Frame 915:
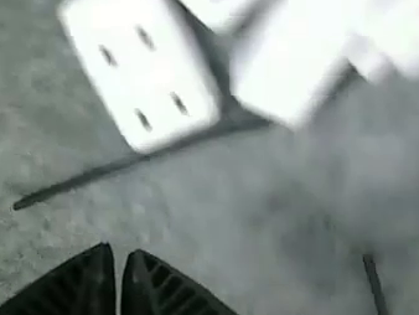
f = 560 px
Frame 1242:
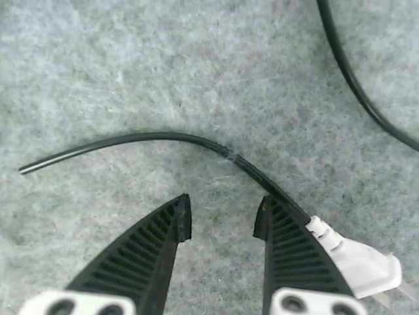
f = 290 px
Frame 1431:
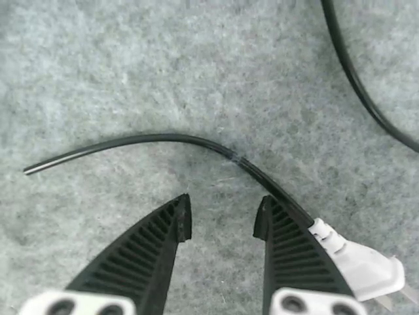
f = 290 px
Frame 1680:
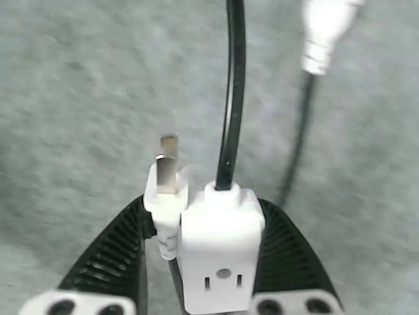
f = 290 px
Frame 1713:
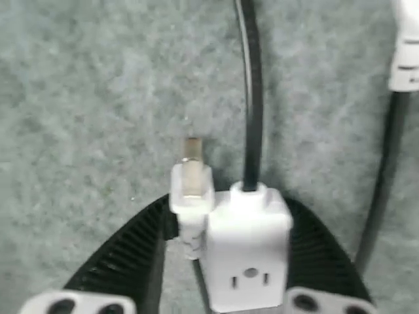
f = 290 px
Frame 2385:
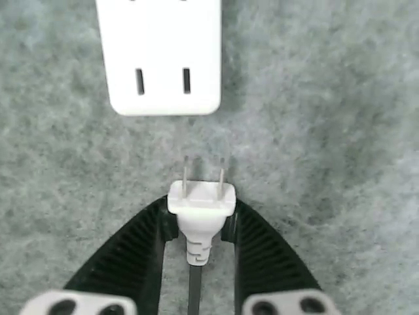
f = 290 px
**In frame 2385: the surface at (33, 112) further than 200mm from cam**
no

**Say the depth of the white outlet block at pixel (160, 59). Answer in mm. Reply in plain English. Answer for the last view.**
Looks like 75mm.

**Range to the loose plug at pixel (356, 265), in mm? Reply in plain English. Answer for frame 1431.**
The depth is 123mm.

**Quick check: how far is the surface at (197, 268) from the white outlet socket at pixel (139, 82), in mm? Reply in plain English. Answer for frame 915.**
84mm

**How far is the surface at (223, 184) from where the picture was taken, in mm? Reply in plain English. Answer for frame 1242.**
The depth is 129mm.

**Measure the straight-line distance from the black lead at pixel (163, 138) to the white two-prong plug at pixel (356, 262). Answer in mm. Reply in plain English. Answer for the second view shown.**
Estimated: 95mm.

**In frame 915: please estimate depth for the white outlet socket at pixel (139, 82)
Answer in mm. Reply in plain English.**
It's 171mm away.

